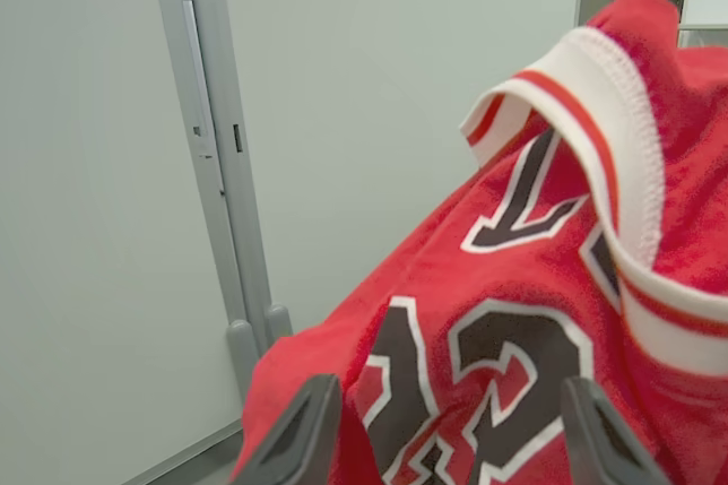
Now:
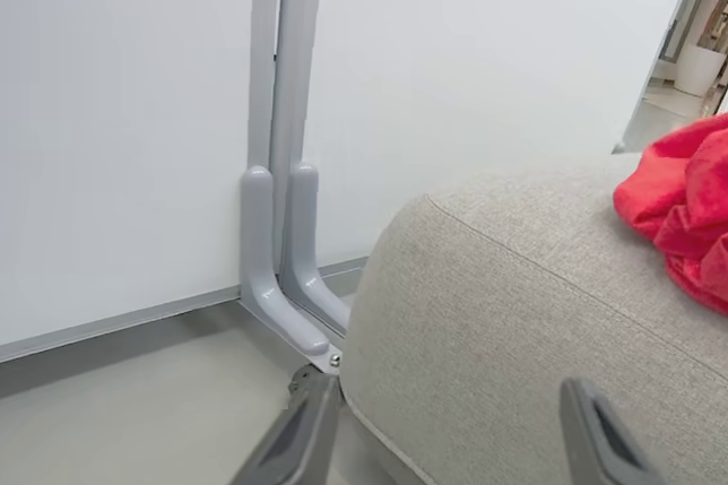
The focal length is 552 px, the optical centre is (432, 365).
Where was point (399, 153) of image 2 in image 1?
[353, 270]
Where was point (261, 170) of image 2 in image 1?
[241, 322]
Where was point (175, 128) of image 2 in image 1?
[165, 313]
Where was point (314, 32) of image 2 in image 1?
[256, 207]
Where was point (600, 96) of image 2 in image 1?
hidden
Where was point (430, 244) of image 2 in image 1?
hidden
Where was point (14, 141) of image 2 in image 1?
[48, 361]
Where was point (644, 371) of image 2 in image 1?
hidden
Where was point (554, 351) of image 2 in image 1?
hidden
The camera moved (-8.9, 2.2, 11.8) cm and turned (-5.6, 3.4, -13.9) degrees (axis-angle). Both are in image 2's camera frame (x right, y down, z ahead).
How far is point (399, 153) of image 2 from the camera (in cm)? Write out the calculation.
Same point in image 1: (353, 270)
Lens distortion: small
Corrected for the turn = (353, 270) rotated by (5.6, -3.4, 13.9) degrees = (350, 192)
Disparity in x = 350 - 399 = -49 px
Pixels from centre = 350 - 432 = -82 px
Depth = (focal length × move right - pixels from centre × move ahead) / disparity = (552 × (-8.9) - (-82) × 11.8) / (-49) = (-4912.8 - (-967.6)) / (-49) = -3945.2 / (-49) = 80.5 cm
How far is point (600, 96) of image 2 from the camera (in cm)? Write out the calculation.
Same point in image 1: hidden, so can't triangulate
Depth by eye ≈ 114.0 cm
